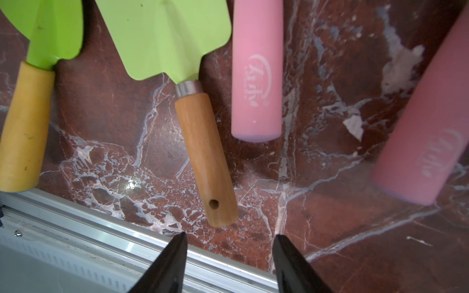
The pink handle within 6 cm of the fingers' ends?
nope
